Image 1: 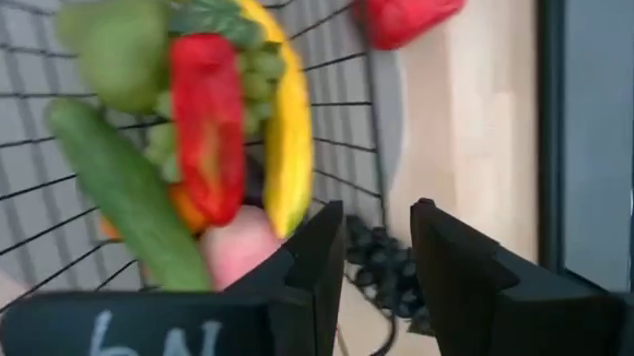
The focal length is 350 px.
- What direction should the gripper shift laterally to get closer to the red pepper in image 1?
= left
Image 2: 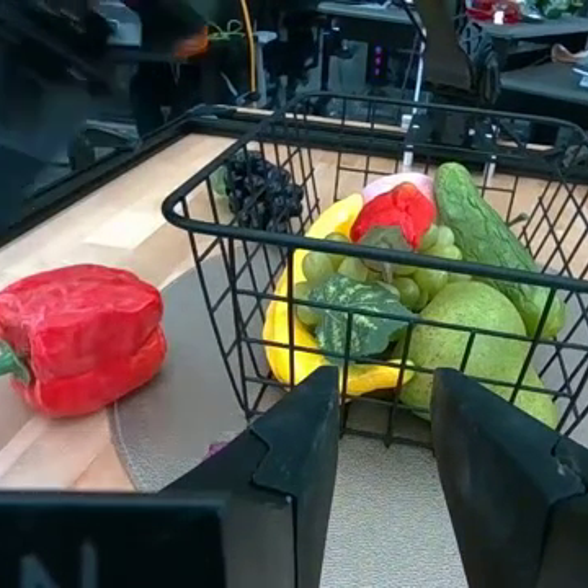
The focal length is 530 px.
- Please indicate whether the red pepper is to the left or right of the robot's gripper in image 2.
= left
